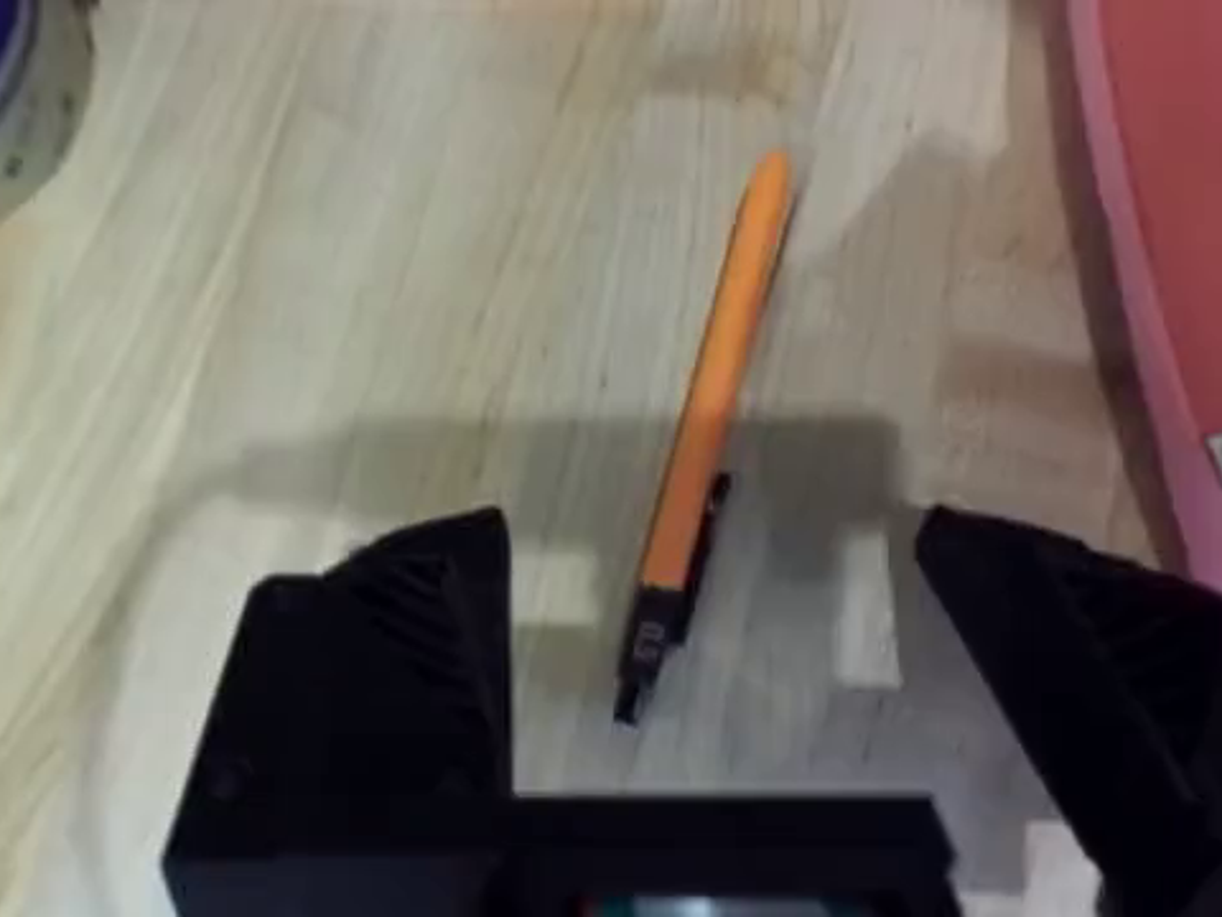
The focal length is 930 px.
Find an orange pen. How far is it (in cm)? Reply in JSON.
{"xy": [696, 482], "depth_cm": 22.3}
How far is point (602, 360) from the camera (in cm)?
23.7
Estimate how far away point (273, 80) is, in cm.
25.5
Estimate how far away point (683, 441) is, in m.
0.225
